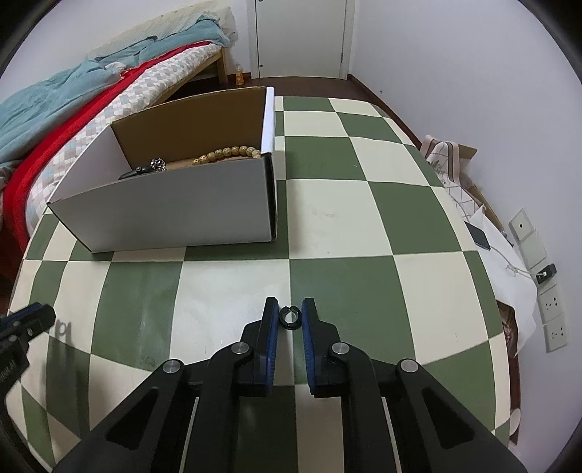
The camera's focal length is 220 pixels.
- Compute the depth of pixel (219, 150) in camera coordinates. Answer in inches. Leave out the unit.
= 8.0
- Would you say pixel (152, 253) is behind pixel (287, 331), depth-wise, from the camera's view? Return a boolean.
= true
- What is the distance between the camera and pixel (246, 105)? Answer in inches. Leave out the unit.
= 6.8
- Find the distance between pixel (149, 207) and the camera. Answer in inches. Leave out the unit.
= 4.5
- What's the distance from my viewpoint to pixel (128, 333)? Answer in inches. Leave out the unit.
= 4.5
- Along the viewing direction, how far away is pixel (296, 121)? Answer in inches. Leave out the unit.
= 10.1
